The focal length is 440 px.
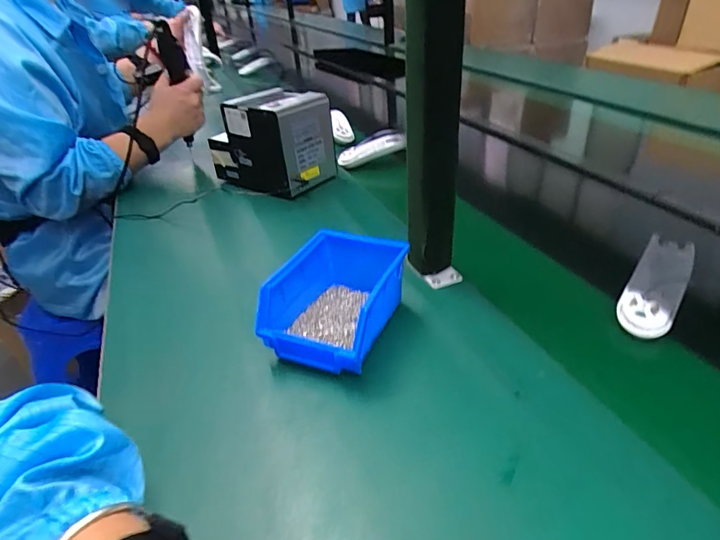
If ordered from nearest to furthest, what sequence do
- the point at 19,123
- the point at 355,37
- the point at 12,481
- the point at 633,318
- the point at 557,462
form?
the point at 12,481 < the point at 557,462 < the point at 633,318 < the point at 19,123 < the point at 355,37

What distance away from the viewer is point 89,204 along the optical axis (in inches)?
30.72

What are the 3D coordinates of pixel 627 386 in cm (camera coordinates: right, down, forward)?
(27.3, 11.9, 42.4)

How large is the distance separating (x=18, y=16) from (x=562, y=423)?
89.7 cm

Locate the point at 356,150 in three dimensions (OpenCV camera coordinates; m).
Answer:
(-0.003, -0.236, 0.873)

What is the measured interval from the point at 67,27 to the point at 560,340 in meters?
0.897

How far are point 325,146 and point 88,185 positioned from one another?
38.1 cm

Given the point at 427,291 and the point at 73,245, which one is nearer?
the point at 427,291

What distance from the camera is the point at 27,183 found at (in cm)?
70.8

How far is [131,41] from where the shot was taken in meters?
1.191

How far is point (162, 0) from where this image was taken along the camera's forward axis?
185.2cm

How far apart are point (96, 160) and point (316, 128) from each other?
0.354 meters

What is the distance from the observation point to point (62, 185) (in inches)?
28.70

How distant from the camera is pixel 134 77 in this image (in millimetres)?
1113

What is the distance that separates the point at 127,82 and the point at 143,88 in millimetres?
44

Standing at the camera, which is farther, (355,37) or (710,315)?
(355,37)

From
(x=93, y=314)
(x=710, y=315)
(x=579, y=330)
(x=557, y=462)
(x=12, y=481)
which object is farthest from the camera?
(x=710, y=315)

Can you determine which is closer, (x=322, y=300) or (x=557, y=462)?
(x=557, y=462)

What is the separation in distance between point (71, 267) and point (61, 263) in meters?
0.017

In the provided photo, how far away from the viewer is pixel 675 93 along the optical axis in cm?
171.4

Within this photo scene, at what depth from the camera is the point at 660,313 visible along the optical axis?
0.421 m

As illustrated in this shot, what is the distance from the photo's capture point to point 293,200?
2.439 feet

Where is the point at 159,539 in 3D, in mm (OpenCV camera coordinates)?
(-93, 126, 217)
